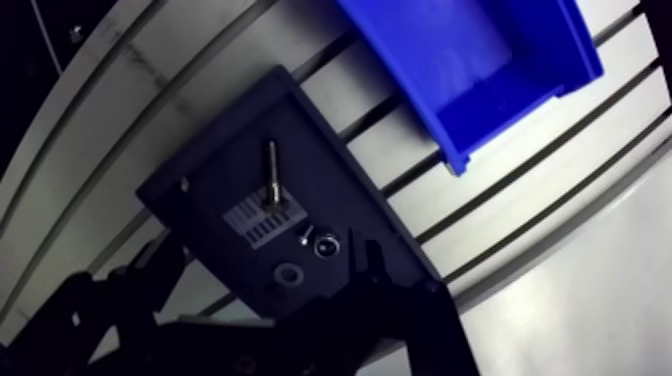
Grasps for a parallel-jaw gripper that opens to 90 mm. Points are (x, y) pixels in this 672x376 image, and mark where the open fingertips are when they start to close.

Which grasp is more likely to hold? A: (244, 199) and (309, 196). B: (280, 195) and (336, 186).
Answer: A

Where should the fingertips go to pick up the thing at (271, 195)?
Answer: [[246, 193], [301, 185]]

